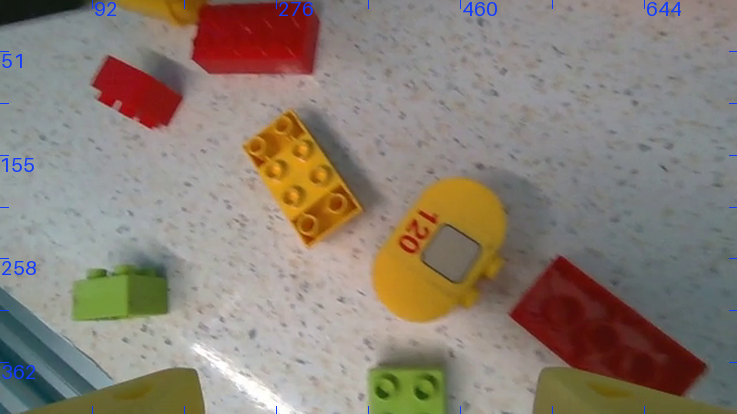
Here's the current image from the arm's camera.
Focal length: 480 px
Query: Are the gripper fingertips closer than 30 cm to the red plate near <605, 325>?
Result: Yes
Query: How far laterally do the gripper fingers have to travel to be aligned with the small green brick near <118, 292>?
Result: 11.5 cm left
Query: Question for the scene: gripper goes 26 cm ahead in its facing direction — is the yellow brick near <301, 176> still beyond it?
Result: No
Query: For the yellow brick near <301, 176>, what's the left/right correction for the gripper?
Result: 3.0 cm left
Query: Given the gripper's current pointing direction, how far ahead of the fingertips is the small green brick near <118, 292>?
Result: 11.7 cm
